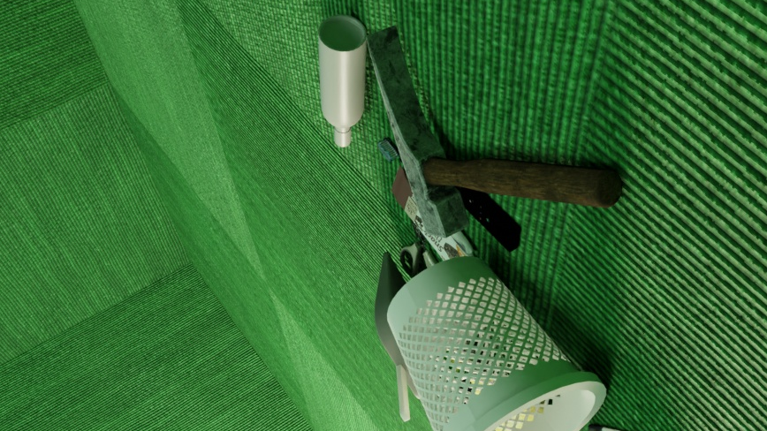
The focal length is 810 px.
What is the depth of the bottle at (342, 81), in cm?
95.6
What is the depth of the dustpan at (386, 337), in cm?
109.0
